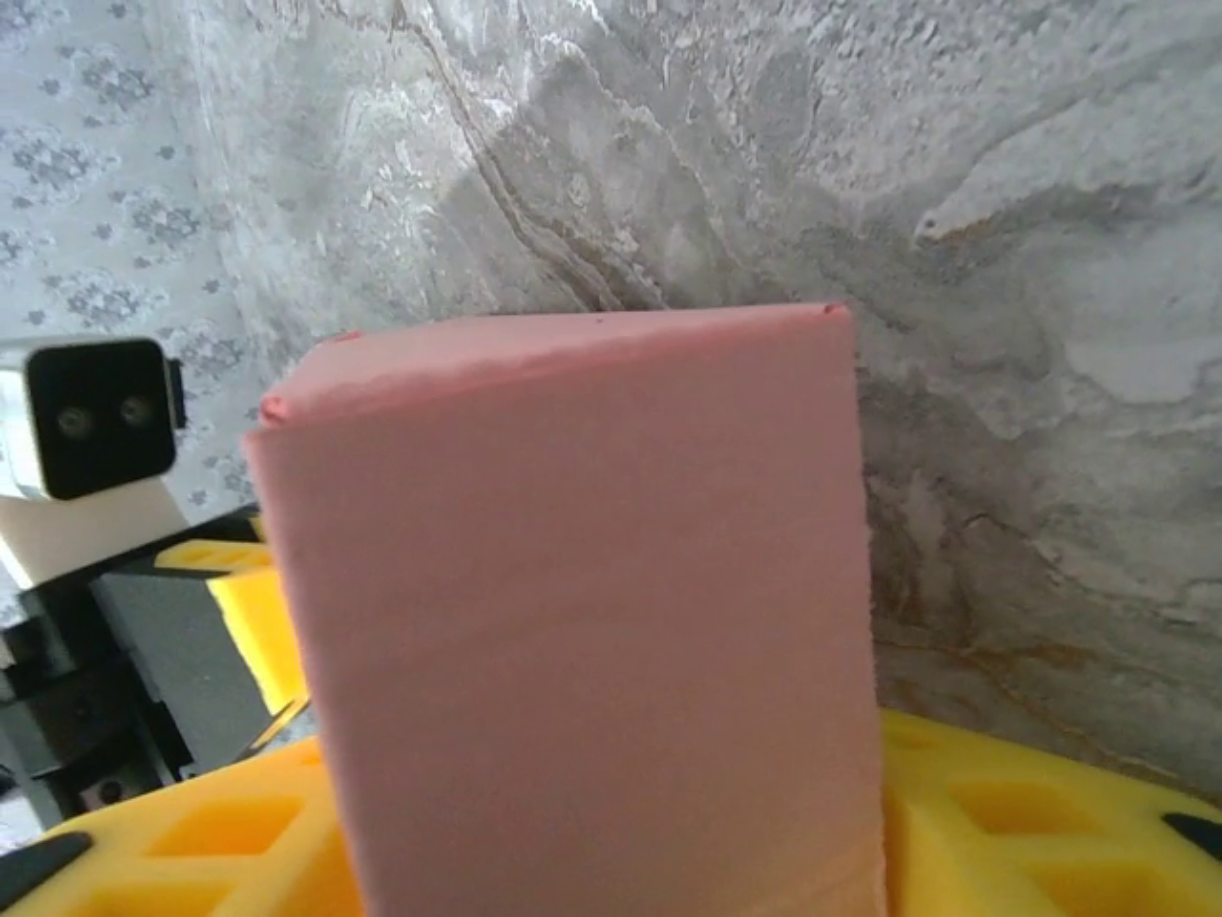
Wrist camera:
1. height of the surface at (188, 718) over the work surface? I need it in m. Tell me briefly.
Relative to the work surface, the height of the surface at (188, 718) is 0.091m.
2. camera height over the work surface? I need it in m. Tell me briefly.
The camera is 0.072m above the work surface.
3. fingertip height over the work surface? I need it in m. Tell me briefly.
The fingertips are 0.037m off the work surface.
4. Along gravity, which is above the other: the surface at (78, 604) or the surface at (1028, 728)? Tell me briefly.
The one that's higher is the surface at (78, 604).
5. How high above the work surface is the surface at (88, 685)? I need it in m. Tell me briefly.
Measured up from the work surface, the surface at (88, 685) is at 0.111m.
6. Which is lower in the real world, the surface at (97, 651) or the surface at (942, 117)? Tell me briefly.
The one that's lower is the surface at (942, 117).
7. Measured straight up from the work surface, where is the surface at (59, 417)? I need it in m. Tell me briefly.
Measured up from the work surface, the surface at (59, 417) is at 0.097m.
